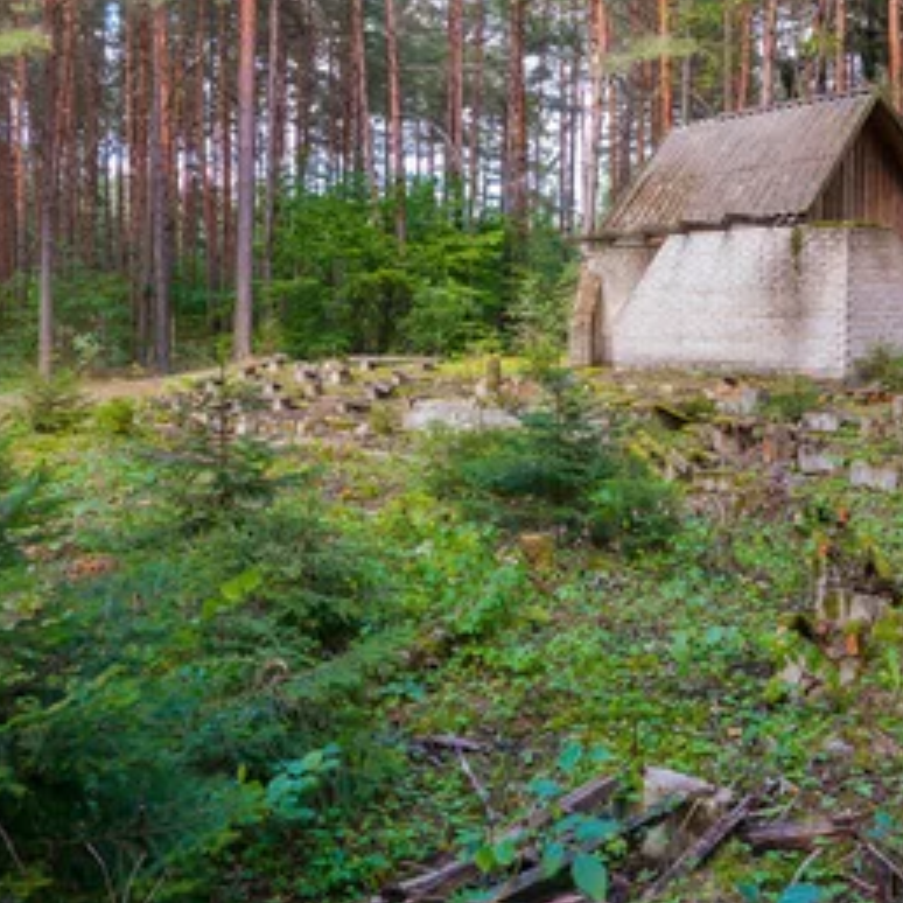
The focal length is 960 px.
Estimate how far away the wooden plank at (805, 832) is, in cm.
304.7
